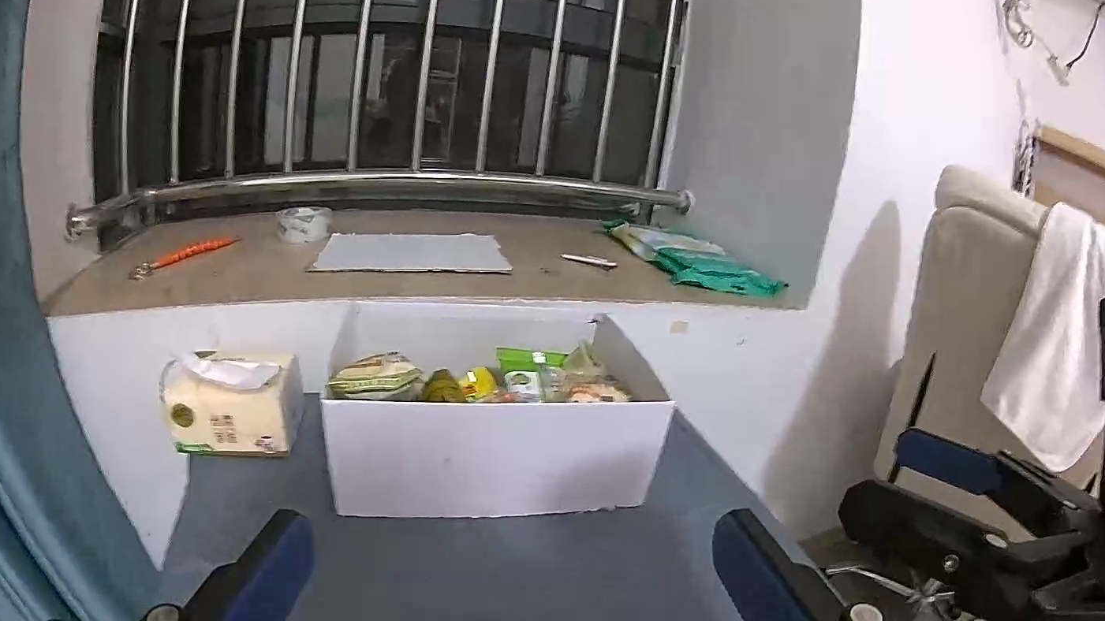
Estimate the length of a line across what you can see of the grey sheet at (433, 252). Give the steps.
Real size ≈ 27.4 cm
Endpoints: (320, 251), (503, 254)
Apparent size = √((503 − 320)² + (254 − 251)²) = 183 px
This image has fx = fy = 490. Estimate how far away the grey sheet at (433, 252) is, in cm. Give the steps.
Distance from the camera = focal length × real size ÷ apparent size = 490 × 27.4 ÷ 183 = 73.4 cm
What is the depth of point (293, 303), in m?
0.500
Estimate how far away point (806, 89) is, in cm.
63.3
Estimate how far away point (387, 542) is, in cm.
37.2
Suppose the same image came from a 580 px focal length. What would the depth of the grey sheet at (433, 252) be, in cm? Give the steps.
Distance from the camera = focal length × real size ÷ apparent size = 580 × 27.4 ÷ 183 = 86.8 cm
